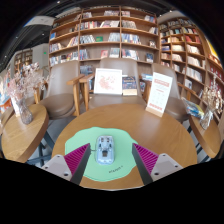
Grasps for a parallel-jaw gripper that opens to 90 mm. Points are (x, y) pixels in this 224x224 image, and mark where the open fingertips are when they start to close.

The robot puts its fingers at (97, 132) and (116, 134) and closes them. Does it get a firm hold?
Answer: No

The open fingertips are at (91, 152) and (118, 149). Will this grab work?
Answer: Yes

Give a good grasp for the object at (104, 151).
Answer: [[92, 150], [117, 149]]

